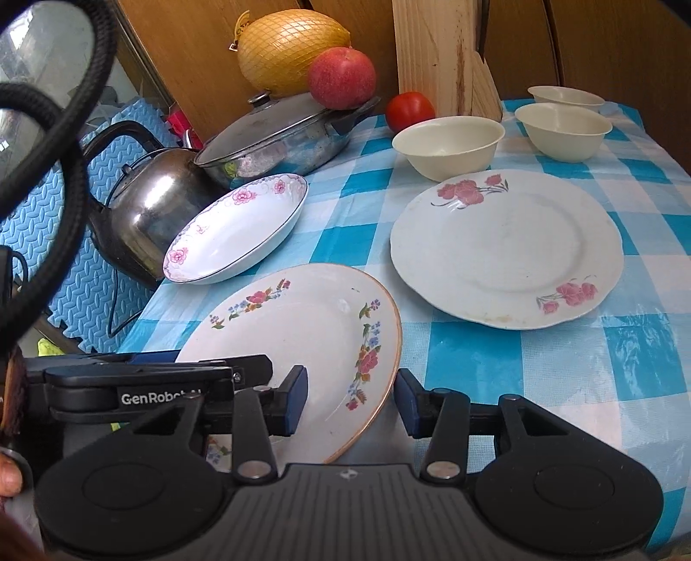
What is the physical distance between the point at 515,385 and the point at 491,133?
0.826 ft

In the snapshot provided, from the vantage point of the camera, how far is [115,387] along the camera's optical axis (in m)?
0.10

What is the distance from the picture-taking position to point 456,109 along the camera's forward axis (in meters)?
0.38

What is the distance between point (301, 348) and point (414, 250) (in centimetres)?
10.4

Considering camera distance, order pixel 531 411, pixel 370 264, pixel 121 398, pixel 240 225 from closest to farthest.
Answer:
1. pixel 531 411
2. pixel 121 398
3. pixel 370 264
4. pixel 240 225

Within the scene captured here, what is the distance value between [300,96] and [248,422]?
444 mm

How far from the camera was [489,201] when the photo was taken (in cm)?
24.3

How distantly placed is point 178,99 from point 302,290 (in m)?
0.66

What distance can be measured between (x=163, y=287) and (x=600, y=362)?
42.8 centimetres

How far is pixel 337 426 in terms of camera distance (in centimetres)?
13.7

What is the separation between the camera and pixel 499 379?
156 mm

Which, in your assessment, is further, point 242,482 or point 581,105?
point 581,105

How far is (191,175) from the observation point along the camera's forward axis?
0.43 m

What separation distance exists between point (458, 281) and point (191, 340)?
185 mm

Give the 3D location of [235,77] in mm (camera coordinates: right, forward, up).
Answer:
(-225, 495, 438)

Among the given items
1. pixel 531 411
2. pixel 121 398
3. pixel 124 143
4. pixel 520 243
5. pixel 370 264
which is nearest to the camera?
pixel 531 411

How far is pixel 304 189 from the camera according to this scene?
309 millimetres

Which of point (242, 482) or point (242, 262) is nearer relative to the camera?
point (242, 482)

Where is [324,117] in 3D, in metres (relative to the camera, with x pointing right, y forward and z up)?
(-0.031, 0.351, 0.225)

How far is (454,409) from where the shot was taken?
0.273ft

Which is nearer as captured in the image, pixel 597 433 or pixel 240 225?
pixel 597 433

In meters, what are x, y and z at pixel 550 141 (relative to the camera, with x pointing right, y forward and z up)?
(0.200, 0.245, 0.158)

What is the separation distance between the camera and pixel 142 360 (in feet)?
0.65
